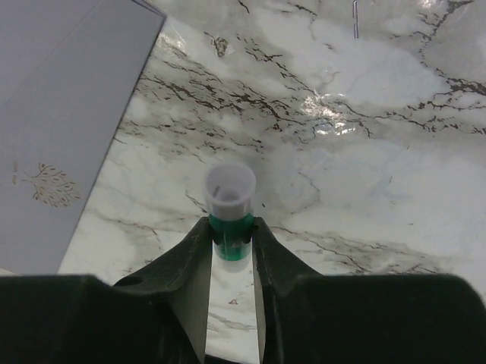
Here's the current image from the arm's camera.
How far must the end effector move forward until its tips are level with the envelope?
Approx. 32 millimetres
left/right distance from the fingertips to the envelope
Left: 60 millimetres
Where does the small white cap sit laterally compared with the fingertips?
Right: 3 millimetres
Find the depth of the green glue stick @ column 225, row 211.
Approx. 114 millimetres
